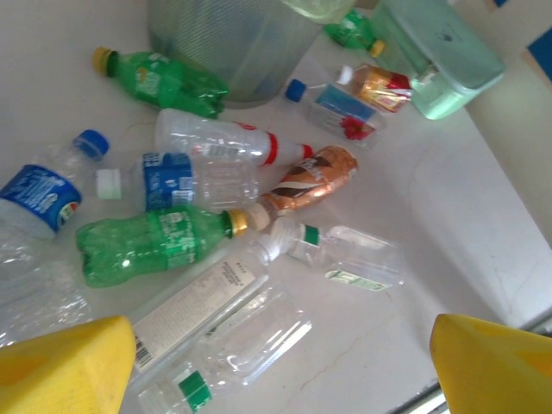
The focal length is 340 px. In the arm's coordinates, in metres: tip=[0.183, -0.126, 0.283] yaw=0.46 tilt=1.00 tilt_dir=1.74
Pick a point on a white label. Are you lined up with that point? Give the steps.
White label: at (169, 323)
Where the gripper would land if it went straight down: (171, 369)
Offset right in the picture ~ -0.009 m
Offset up in the picture ~ 0.034 m
Picture right, in the arm's axes = (cos(yaw), sin(yaw)) = (cos(0.46), sin(0.46)) = (0.896, 0.444)
Picture up, in the arm's axes = (-sin(yaw), cos(yaw)) = (-0.444, 0.896)
Move = offset right * picture right + offset up * picture up = -0.009 * (0.896, 0.444) + 0.034 * (-0.444, 0.896) = (-0.023, 0.026) m
Target = tip + move = (0.183, -0.126) + (-0.023, 0.026) = (0.160, -0.100) m
Distance to move = sqrt((-0.023)**2 + 0.026**2) = 0.035 m
Lined up (within 0.02 m)? 0.035 >= 0.02, so no
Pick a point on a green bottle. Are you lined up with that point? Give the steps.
Green bottle: at (159, 241)
Where the gripper would land if it went straight down: (171, 369)
Offset right in the picture ~ -0.027 m
Offset up in the picture ~ 0.104 m
Picture right, in the arm's axes = (cos(yaw), sin(yaw)) = (cos(0.46), sin(0.46)) = (0.896, 0.444)
Picture up, in the arm's axes = (-sin(yaw), cos(yaw)) = (-0.444, 0.896)
Move = offset right * picture right + offset up * picture up = -0.027 * (0.896, 0.444) + 0.104 * (-0.444, 0.896) = (-0.070, 0.081) m
Target = tip + move = (0.183, -0.126) + (-0.070, 0.081) = (0.113, -0.045) m
Distance to move = sqrt((-0.070)**2 + 0.081**2) = 0.107 m
Lined up (within 0.02 m)? 0.107 >= 0.02, so no
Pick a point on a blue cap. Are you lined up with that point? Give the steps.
Blue cap: at (90, 141)
Where the gripper would land if it went straight down: (171, 369)
Offset right in the picture ~ -0.109 m
Offset up in the picture ~ 0.209 m
Picture right, in the arm's axes = (cos(yaw), sin(yaw)) = (cos(0.46), sin(0.46)) = (0.896, 0.444)
Picture up, in the arm's axes = (-sin(yaw), cos(yaw)) = (-0.444, 0.896)
Move = offset right * picture right + offset up * picture up = -0.109 * (0.896, 0.444) + 0.209 * (-0.444, 0.896) = (-0.190, 0.139) m
Target = tip + move = (0.183, -0.126) + (-0.190, 0.139) = (-0.007, 0.013) m
Distance to move = sqrt((-0.190)**2 + 0.139**2) = 0.235 m
Lined up (within 0.02 m)? 0.235 >= 0.02, so no
